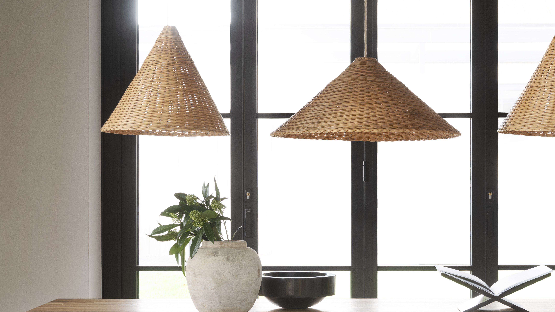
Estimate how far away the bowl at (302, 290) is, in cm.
463.6
